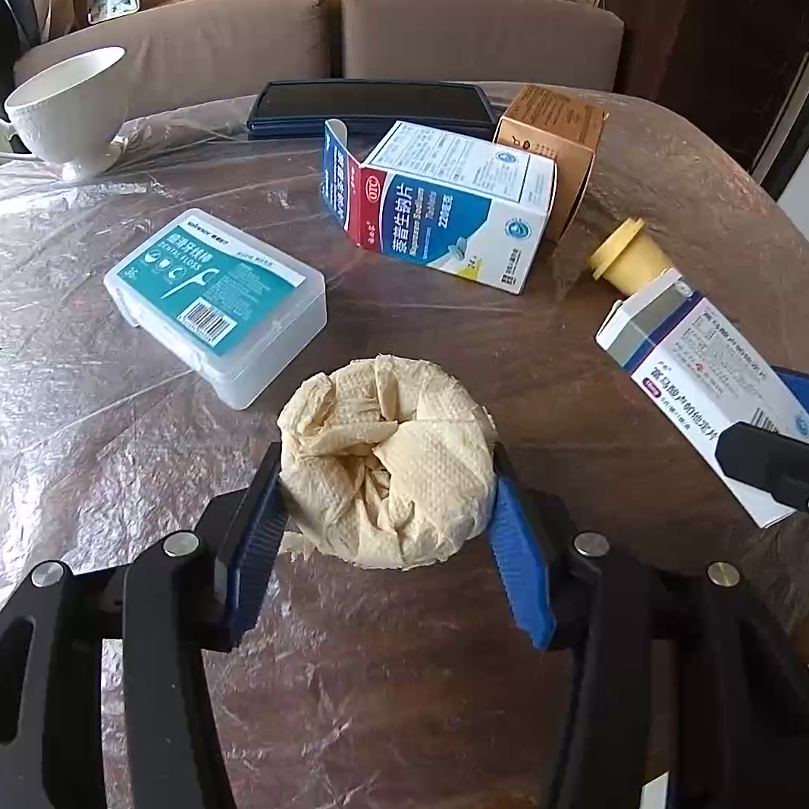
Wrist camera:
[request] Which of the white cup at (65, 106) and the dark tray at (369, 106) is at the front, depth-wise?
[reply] The white cup is in front.
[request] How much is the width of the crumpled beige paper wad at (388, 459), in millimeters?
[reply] Looks like 48 millimeters.
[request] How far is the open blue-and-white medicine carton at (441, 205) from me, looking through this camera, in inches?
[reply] 6.8 inches.
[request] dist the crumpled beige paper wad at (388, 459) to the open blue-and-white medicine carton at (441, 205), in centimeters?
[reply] ~10.9 centimeters
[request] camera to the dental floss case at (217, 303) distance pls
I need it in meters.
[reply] 0.153 meters from the camera.
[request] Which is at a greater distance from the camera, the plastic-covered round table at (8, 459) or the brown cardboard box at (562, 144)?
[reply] The brown cardboard box sits farther back.
